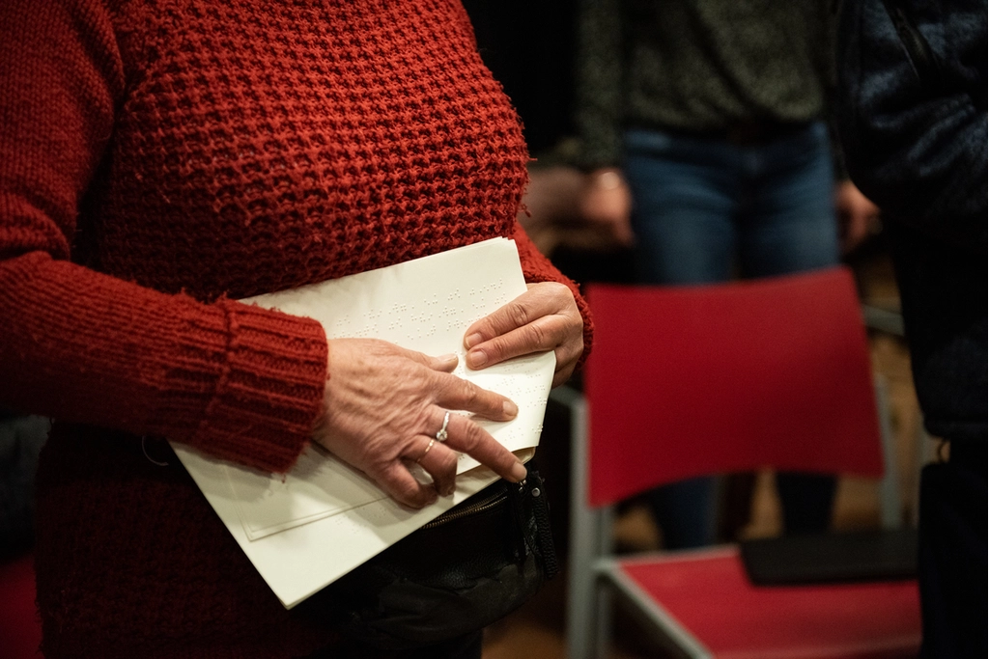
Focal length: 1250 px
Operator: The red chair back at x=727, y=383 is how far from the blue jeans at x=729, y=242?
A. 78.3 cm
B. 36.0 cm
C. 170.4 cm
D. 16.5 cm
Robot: B. 36.0 cm
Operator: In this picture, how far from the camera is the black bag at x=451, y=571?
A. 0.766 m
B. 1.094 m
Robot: B. 1.094 m
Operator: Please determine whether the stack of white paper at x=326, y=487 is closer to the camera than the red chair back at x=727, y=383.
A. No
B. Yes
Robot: B. Yes
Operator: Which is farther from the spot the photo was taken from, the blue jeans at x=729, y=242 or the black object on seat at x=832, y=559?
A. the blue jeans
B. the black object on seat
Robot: A. the blue jeans
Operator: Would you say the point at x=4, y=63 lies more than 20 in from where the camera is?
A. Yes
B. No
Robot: A. Yes
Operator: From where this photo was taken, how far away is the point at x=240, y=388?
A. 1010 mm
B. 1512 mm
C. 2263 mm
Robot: A. 1010 mm
